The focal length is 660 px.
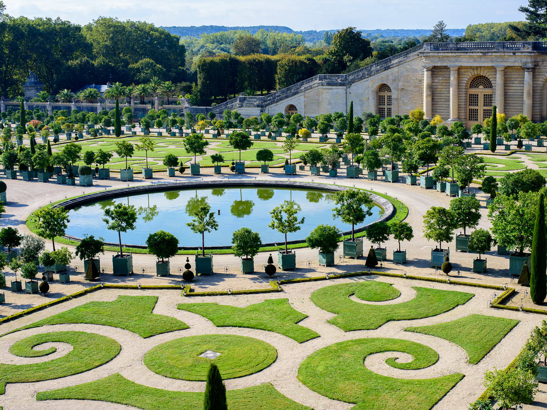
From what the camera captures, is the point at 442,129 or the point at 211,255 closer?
the point at 211,255

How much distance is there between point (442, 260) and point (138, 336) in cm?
1673

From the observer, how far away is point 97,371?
78.7 feet

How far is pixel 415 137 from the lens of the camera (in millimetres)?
73507

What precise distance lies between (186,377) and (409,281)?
14137 millimetres

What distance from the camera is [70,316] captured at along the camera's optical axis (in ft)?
95.8

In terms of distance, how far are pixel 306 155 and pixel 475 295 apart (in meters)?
34.1

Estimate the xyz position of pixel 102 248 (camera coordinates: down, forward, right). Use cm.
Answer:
(239, 3587, -932)

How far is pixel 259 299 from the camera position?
30953 millimetres

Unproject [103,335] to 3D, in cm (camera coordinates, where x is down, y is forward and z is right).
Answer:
(539, 2717, -701)

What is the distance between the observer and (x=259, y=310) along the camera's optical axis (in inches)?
1161

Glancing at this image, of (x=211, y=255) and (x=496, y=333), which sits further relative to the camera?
(x=211, y=255)

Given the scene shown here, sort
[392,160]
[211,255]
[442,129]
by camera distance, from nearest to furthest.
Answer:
[211,255] < [392,160] < [442,129]

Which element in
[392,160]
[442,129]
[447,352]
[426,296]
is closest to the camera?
[447,352]

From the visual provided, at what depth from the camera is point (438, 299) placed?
99.2 ft

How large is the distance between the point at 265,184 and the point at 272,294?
27793 millimetres

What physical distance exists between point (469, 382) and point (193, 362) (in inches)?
388

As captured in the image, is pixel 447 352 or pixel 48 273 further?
pixel 48 273

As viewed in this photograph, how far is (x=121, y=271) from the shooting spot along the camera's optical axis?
35.5 m

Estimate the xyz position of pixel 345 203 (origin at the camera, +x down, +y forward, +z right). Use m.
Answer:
(-0.09, 38.44, 4.22)

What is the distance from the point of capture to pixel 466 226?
3754cm

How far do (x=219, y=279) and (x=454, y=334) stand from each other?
13055 mm

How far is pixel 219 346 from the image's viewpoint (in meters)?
25.8
